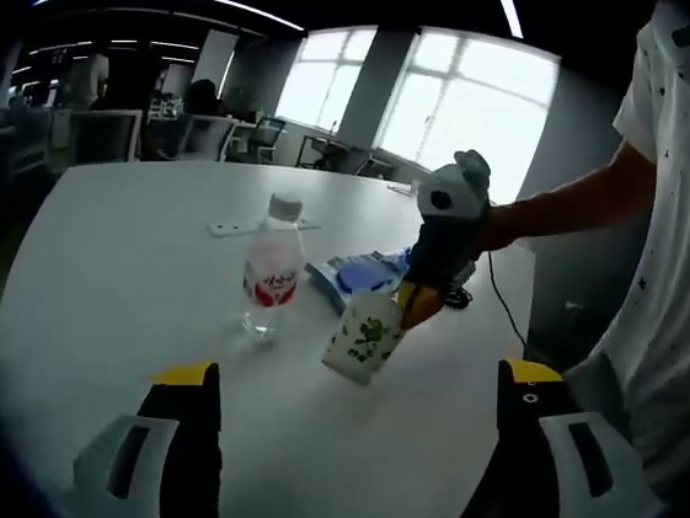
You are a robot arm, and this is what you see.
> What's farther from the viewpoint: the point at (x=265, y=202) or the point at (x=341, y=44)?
The point at (x=341, y=44).
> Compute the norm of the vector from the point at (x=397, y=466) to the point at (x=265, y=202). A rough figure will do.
670 mm.
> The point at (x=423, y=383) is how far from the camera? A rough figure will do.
309 mm.
